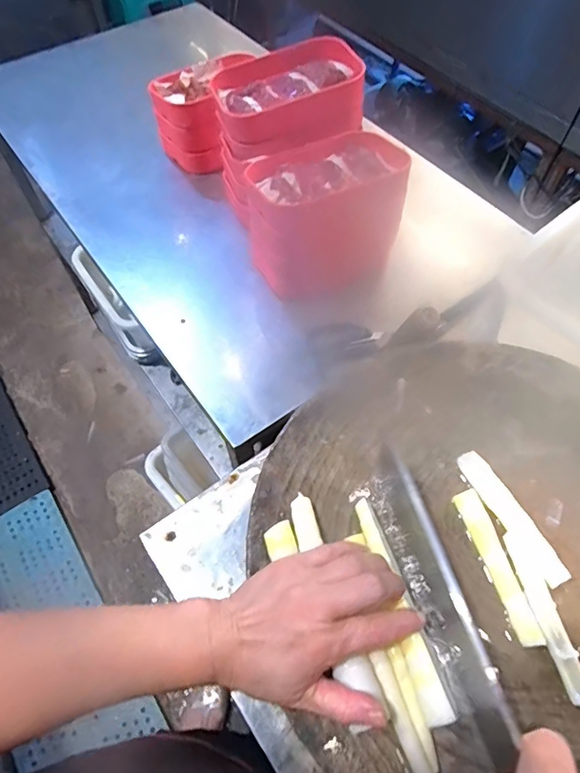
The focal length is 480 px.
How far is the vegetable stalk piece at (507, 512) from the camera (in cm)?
40.1
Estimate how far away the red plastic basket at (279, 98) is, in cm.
63.5
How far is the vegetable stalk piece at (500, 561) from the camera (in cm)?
38.2
